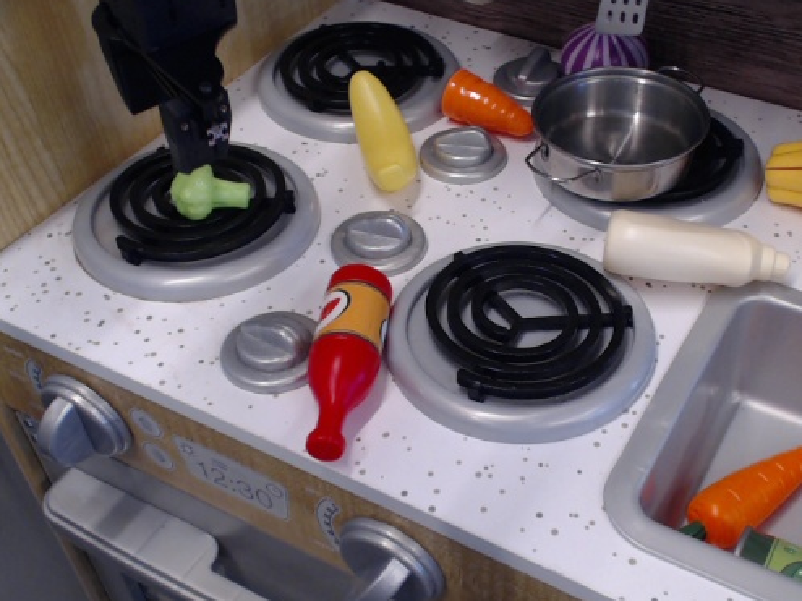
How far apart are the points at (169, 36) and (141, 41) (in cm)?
1.2
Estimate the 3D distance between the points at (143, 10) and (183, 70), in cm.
2.9
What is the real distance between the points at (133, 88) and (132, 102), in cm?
0.9
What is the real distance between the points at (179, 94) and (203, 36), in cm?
2.9
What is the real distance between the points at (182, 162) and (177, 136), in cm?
2.1
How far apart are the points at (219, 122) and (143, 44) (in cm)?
4.5
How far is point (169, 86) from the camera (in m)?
0.453
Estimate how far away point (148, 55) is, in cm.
43.5
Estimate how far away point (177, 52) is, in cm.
43.7
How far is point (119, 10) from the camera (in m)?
0.434
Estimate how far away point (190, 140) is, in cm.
45.4
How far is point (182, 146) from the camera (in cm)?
45.5
